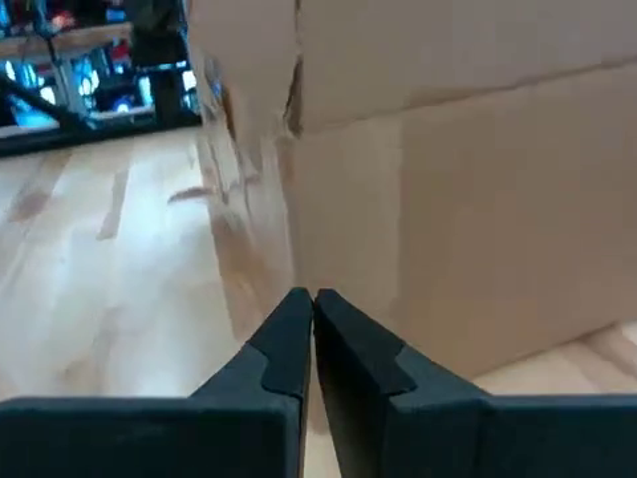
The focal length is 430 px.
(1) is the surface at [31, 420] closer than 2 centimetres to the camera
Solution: Nope
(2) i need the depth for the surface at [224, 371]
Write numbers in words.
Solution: Six centimetres
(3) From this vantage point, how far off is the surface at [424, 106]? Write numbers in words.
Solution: Thirteen centimetres
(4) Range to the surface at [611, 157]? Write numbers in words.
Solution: Eighteen centimetres
